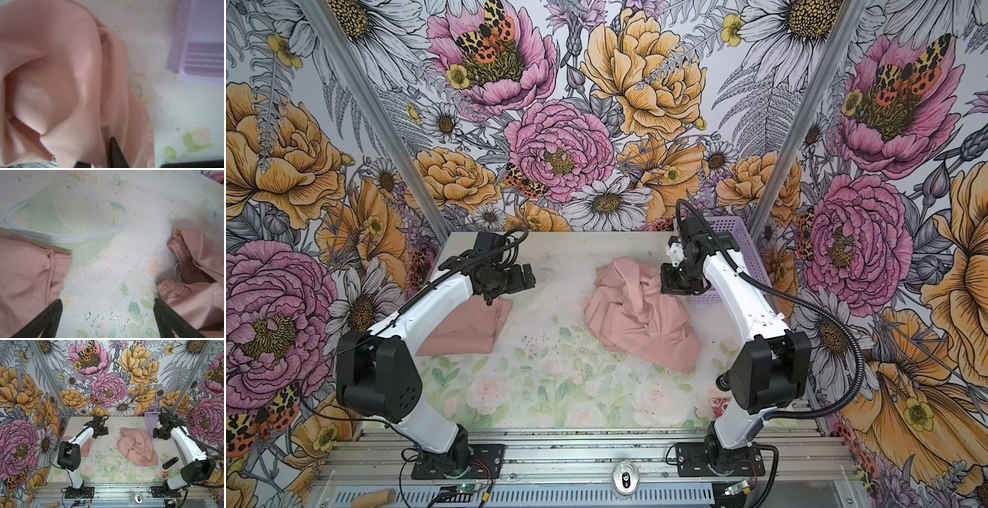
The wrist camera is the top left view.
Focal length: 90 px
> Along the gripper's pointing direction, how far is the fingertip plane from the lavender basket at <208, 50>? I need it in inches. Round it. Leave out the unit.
6
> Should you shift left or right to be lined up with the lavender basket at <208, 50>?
right
